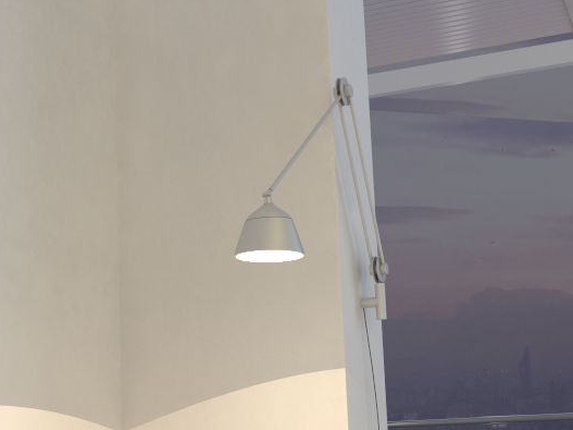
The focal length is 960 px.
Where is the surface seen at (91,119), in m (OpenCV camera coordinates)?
(-0.57, -0.28, 2.92)

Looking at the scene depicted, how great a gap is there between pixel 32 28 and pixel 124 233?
65 cm

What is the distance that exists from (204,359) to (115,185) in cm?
62

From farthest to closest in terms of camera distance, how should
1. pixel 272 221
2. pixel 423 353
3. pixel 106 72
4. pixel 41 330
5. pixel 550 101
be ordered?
pixel 550 101
pixel 423 353
pixel 106 72
pixel 41 330
pixel 272 221

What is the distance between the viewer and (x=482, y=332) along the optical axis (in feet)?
32.1

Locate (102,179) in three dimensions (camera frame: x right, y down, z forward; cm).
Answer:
(-55, -11, 293)

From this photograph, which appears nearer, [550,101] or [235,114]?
[235,114]

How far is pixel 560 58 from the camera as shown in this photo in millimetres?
5127

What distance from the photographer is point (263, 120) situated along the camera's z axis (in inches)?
112

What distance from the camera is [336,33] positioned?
2875 millimetres

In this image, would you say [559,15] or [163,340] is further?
[559,15]

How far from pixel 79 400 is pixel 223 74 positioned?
1.03m

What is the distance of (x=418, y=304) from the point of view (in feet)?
31.7

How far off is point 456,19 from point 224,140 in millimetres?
3925

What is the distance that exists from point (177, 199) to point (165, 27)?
1.78ft

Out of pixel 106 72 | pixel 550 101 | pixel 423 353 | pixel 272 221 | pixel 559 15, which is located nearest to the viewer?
pixel 272 221

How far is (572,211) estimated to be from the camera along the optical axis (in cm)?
1040

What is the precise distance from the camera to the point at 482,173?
1017 centimetres

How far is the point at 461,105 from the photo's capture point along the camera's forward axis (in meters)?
10.8

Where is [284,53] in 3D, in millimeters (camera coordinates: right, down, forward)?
(-4, -467, 2849)

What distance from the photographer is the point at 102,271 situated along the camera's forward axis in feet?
9.41

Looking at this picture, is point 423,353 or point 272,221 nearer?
point 272,221

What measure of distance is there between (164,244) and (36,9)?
0.74 meters
